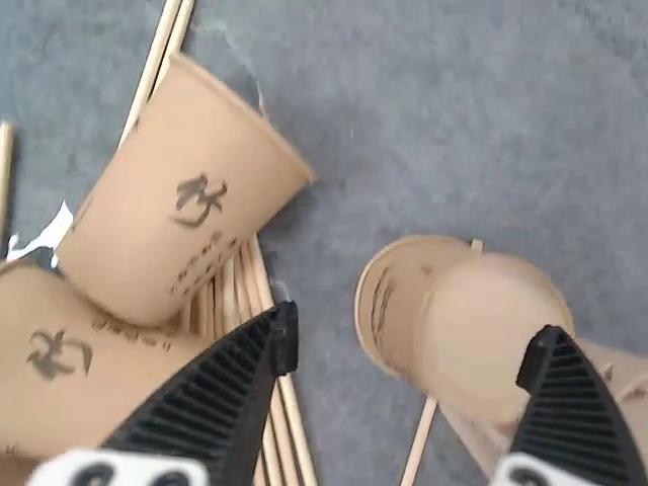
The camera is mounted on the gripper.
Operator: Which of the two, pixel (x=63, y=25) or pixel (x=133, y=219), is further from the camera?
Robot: pixel (x=63, y=25)
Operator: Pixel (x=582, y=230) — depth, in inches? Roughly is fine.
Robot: around 10 in
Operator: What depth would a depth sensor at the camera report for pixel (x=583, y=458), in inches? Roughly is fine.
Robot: around 3 in
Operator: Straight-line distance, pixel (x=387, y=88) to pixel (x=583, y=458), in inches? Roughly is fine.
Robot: around 8 in
